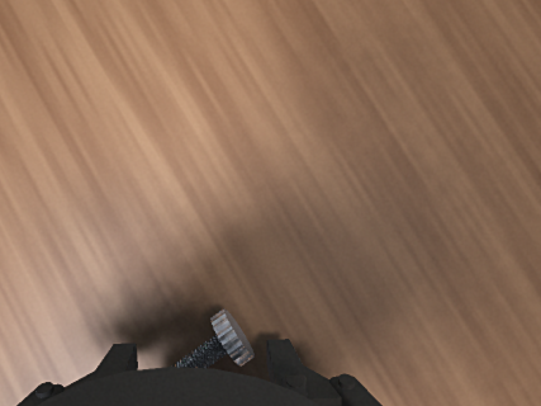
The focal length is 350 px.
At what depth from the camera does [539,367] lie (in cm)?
14.6

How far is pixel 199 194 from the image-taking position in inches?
5.38

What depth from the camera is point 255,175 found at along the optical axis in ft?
0.459

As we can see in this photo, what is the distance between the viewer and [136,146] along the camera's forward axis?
0.444ft

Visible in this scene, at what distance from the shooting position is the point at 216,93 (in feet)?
0.462

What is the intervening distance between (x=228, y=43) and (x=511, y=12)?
11.6 centimetres

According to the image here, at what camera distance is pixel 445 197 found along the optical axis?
0.148 metres

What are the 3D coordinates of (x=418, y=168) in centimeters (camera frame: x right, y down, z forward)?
(5.7, -1.4, 14.7)

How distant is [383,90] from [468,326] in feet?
0.315

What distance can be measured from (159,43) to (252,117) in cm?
4.9

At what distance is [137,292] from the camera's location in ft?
0.429

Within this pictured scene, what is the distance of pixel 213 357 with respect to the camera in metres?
0.120

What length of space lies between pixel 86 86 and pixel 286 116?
82 millimetres

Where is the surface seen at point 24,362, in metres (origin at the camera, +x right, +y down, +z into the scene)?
(-0.094, 0.060, 0.124)
